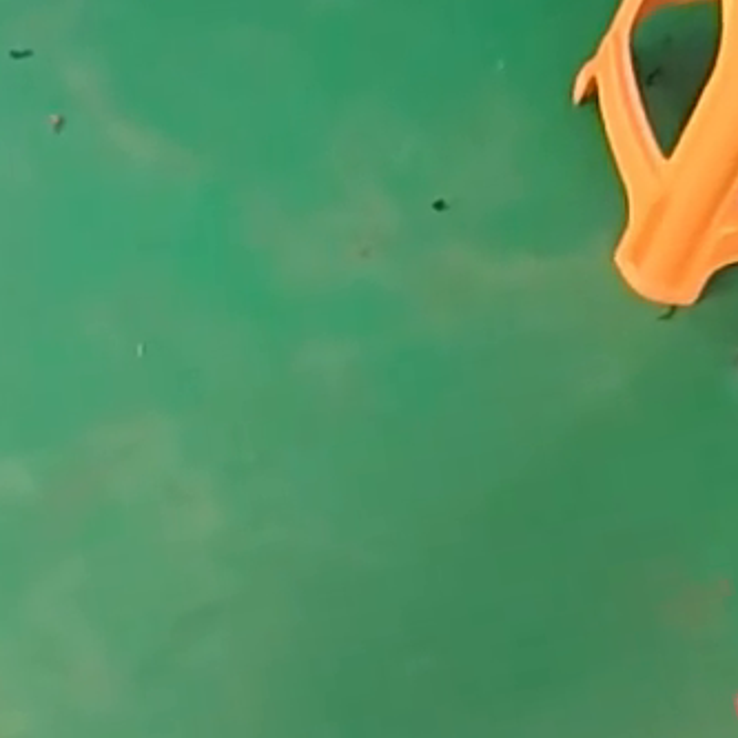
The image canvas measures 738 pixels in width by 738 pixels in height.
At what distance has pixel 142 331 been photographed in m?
1.440

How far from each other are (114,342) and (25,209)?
20.4 cm

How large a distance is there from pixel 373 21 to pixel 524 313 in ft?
1.494

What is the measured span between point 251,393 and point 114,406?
0.143 m

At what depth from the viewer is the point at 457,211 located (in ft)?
5.004

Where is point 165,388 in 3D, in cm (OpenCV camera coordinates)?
(-21.5, 2.1, 140.7)

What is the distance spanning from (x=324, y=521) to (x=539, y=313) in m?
0.333

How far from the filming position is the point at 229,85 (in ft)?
5.266

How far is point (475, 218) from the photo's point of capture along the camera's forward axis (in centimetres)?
152.2

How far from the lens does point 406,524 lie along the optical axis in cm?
137.4

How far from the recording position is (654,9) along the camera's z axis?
5.171ft

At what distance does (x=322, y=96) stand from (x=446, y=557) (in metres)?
0.592

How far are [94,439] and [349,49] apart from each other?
600 millimetres

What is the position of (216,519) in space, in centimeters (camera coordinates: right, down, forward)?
(-15.5, 15.4, 135.6)

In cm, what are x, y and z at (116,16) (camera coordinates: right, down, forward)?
(-30.4, -42.3, 161.6)

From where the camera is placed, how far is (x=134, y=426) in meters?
1.377

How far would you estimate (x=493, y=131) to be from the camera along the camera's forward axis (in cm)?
157.9

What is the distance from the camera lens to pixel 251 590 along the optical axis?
1.327m
